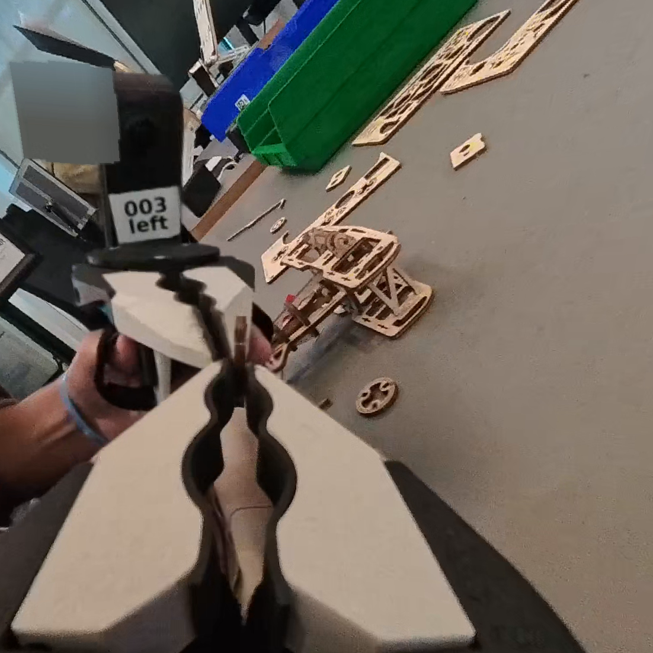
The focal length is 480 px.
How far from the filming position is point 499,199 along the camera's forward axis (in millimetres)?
350

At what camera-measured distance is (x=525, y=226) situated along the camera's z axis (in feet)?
1.020

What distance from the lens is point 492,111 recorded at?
451 mm

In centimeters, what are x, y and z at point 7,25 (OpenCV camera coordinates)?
(-290.7, -263.7, 445.4)

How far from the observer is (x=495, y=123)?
17.04 inches

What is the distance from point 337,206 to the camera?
544 millimetres

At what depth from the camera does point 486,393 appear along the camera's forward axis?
9.19 inches

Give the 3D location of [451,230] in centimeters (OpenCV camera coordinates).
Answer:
(7.8, -5.8, 36.2)

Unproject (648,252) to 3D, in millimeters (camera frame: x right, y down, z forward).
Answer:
(132, -26, 240)

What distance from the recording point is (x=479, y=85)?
0.512 meters

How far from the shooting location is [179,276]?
22.9cm

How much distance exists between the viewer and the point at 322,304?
1.146 ft
